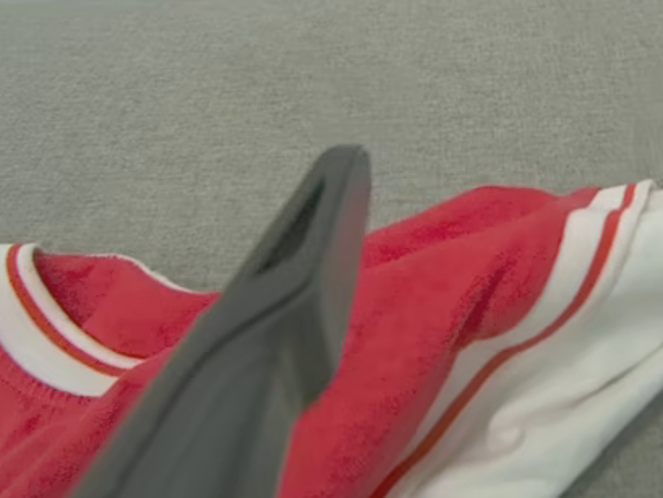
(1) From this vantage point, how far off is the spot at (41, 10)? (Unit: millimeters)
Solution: 479
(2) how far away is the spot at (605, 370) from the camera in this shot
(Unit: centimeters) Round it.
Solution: 22
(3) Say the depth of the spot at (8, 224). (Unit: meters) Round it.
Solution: 0.33
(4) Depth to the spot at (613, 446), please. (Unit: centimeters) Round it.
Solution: 22
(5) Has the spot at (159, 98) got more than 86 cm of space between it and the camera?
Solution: nope
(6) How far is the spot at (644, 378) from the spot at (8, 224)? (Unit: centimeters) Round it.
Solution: 24
